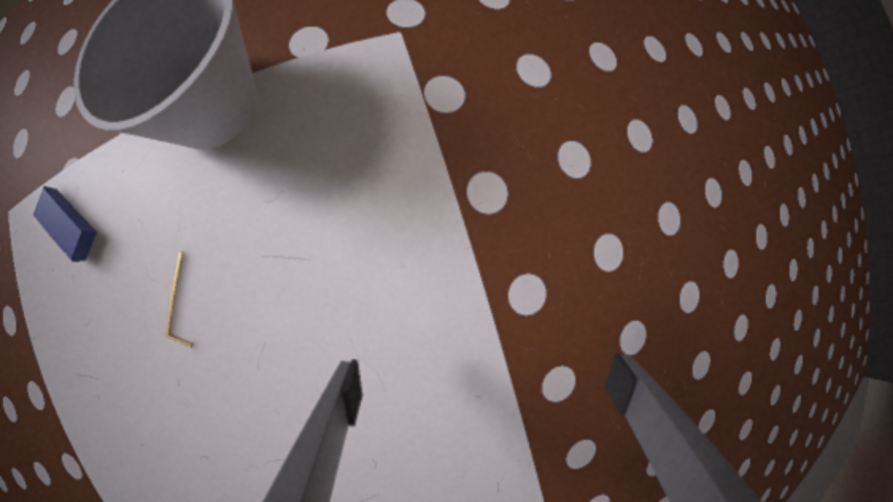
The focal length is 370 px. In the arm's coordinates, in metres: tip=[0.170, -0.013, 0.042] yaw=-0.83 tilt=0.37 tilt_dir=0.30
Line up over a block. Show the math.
Block: pixel (64, 224)
Where the gripper would land: (450, 335)
Error right in the picture ≈ -0.233 m
Error up in the picture ≈ 0.058 m
Picture right, in the arm's axes = (cos(yaw), sin(yaw)) = (cos(-0.83), sin(-0.83)) = (0.675, -0.738)
Picture up, in the arm's axes = (-sin(yaw), cos(yaw)) = (0.738, 0.675)
Move = error right * picture right + error up * picture up = -0.233 * (0.675, -0.738) + 0.058 * (0.738, 0.675) = (-0.114, 0.211) m
New position = tip + move = (0.170, -0.013) + (-0.114, 0.211) = (0.056, 0.198) m
Length of the move = sqrt((-0.114)^2 + 0.211^2) = 0.240 m
Lined up already (within 0.02 m)? 0.240 >= 0.02, so no
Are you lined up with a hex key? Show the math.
Hex key: pixel (172, 305)
Where the gripper would land: (450, 335)
Error right in the picture ≈ -0.153 m
Error up in the picture ≈ 0.014 m
Picture right, in the arm's axes = (cos(yaw), sin(yaw)) = (cos(-0.83), sin(-0.83)) = (0.675, -0.738)
Picture up, in the arm's axes = (-sin(yaw), cos(yaw)) = (0.738, 0.675)
Move = error right * picture right + error up * picture up = -0.153 * (0.675, -0.738) + 0.014 * (0.738, 0.675) = (-0.093, 0.122) m
New position = tip + move = (0.170, -0.013) + (-0.093, 0.122) = (0.077, 0.109) m
Length of the move = sqrt((-0.093)^2 + 0.122^2) = 0.153 m
Lined up (within 0.02 m)? 0.153 >= 0.02, so no
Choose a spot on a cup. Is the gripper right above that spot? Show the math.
Cup: pixel (161, 57)
Where the gripper would land: (450, 335)
Error right in the picture ≈ -0.158 m
Error up in the picture ≈ 0.143 m
Picture right, in the arm's axes = (cos(yaw), sin(yaw)) = (cos(-0.83), sin(-0.83)) = (0.675, -0.738)
Picture up, in the arm's axes = (-sin(yaw), cos(yaw)) = (0.738, 0.675)
Move = error right * picture right + error up * picture up = -0.158 * (0.675, -0.738) + 0.143 * (0.738, 0.675) = (-0.001, 0.213) m
New position = tip + move = (0.170, -0.013) + (-0.001, 0.213) = (0.169, 0.200) m
Length of the move = sqrt((-0.001)^2 + 0.213^2) = 0.213 m
Lined up (within 0.02 m)? 0.213 >= 0.02, so no
